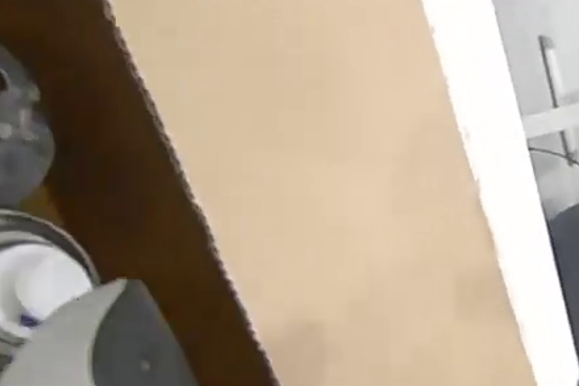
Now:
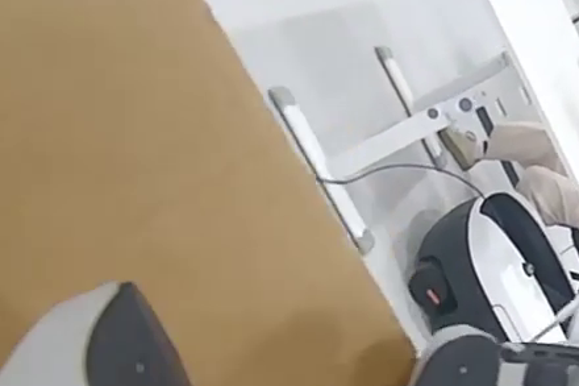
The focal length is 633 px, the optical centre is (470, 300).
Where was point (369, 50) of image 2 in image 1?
[533, 37]
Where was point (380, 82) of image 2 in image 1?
[537, 69]
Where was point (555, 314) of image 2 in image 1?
out of view
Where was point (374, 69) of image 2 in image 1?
[534, 55]
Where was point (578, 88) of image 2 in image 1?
out of view
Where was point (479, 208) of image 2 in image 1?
out of view
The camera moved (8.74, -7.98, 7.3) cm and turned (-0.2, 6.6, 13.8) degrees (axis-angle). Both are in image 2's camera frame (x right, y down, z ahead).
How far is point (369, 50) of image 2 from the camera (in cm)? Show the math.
In image 1: (533, 37)
Lens distortion: small
With the camera's turn undone = (533, 37) rotated by (0.2, -6.6, -13.8) degrees = (396, 35)
Shift in x = 396 - 369 = 27 px
Pixels from centre = 396 - 470 = -74 px
Depth = (focal length × move right - pixels from centre × move ahead) / shift = (633 × 8.74 - (-74) × 7.3) / 27 = (5532.42 - (-540.2)) / 27 = 6072.62 / 27 = 224.9 cm
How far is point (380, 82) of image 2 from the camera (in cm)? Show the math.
In image 1: (537, 69)
Lens distortion: small
With the camera's turn undone = (537, 69) rotated by (0.2, -6.6, -13.8) degrees = (407, 66)
Shift in x = 407 - 380 = 27 px
Pixels from centre = 407 - 470 = -63 px
Depth = (focal length × move right - pixels from centre × move ahead) / shift = (633 × 8.74 - (-63) × 7.3) / 27 = (5532.42 - (-459.9)) / 27 = 5992.32 / 27 = 221.9 cm
